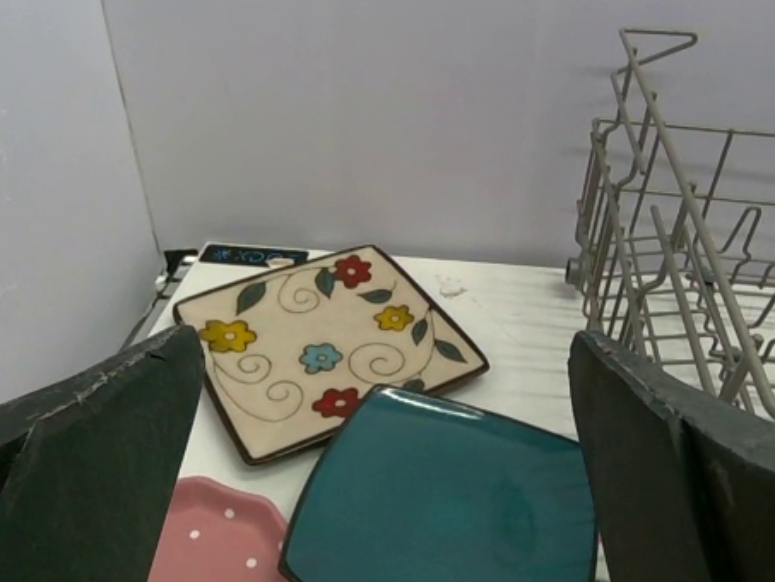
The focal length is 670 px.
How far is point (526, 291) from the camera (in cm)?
66.0
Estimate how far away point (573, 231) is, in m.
0.681
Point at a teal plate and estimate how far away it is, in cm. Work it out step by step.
Position in the image: (443, 528)
Edge pixels: (308, 483), (592, 577)
Size in pixels = sqrt((592 - 308)^2 + (577 - 483)^2) = 299 px
Actual size ≈ 18.6 cm
Distance from the camera = focal length * actual size / size in pixels = 670 * 18.6 / 299 = 41.7 cm
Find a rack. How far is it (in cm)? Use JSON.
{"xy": [739, 261], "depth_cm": 66.0}
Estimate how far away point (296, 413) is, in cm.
51.5
